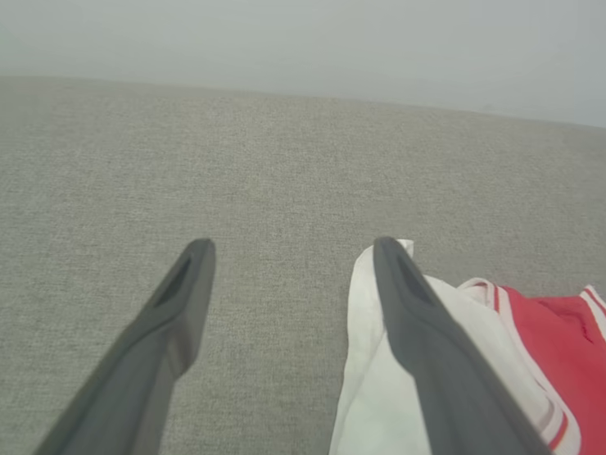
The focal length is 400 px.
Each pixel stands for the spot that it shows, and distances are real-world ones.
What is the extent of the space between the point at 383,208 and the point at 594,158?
0.271 meters

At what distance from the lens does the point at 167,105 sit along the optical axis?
15.02 inches

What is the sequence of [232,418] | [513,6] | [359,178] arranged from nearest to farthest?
[232,418]
[359,178]
[513,6]

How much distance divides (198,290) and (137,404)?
2.8 centimetres

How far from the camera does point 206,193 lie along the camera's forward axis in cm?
29.3

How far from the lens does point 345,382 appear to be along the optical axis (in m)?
0.210

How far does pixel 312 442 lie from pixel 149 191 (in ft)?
0.648

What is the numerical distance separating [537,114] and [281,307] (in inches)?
25.49

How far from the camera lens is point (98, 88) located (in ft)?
1.300

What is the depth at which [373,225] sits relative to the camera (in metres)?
0.288

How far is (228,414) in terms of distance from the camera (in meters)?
0.196

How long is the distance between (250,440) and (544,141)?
0.415m

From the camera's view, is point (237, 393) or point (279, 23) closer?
point (237, 393)

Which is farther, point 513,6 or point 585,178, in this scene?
point 513,6

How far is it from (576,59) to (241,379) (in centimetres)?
69.3

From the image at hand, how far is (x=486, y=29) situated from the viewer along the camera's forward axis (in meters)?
0.561

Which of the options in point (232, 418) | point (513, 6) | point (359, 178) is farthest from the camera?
point (513, 6)

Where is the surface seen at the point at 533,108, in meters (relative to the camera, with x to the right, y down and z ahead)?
(0.390, -0.202, 0.664)

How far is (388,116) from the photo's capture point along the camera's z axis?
41.1cm

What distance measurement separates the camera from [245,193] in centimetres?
29.8

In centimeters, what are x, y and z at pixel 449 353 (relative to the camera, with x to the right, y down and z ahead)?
(2.6, 2.3, 7.2)

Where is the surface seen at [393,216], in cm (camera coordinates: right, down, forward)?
(6.7, -0.9, 29.8)

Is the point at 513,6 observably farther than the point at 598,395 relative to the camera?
Yes
